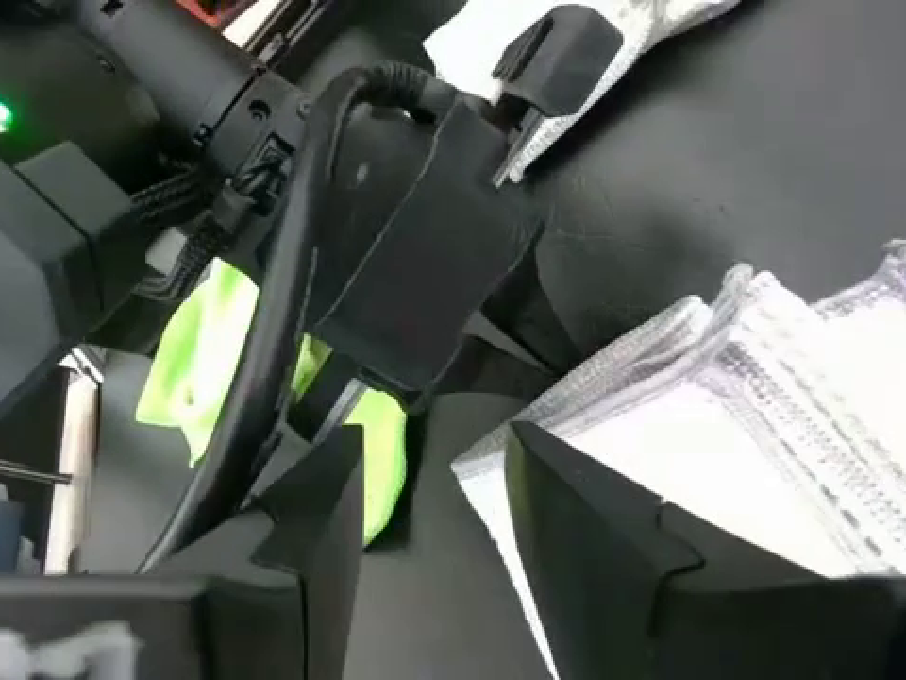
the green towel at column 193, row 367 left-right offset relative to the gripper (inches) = left by 4.6
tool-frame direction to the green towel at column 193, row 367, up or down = down
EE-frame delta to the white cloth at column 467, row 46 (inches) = right by 1.4, then up by 3.4, then forward by 9.4
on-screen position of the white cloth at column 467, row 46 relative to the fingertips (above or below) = above
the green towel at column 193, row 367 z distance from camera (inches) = 14.1
